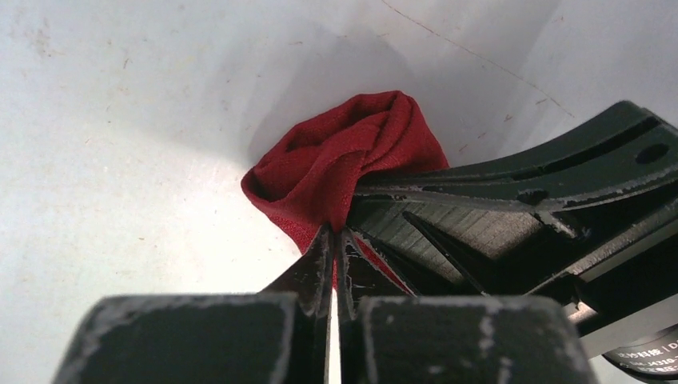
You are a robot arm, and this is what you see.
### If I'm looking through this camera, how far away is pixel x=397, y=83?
~15 centimetres

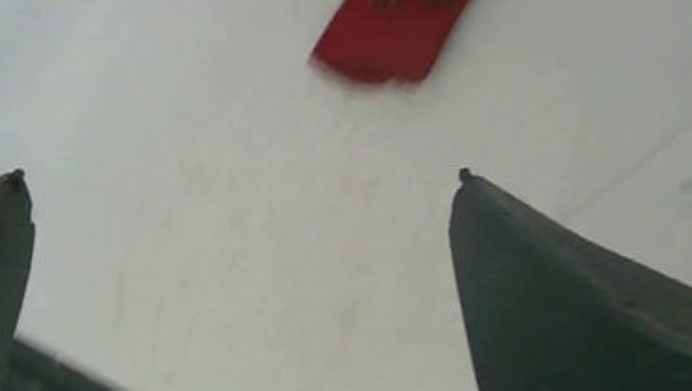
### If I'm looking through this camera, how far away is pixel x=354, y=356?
~54 centimetres

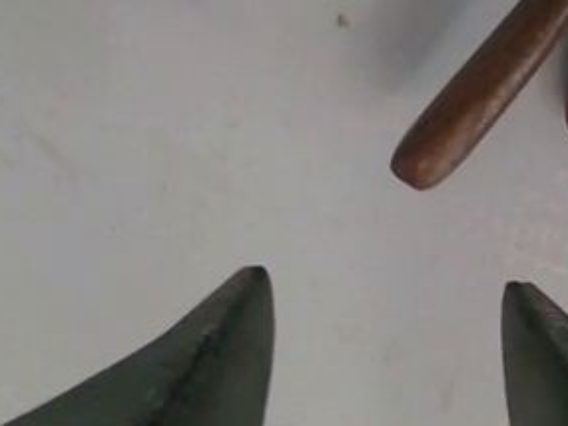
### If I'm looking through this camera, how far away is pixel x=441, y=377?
~22 centimetres

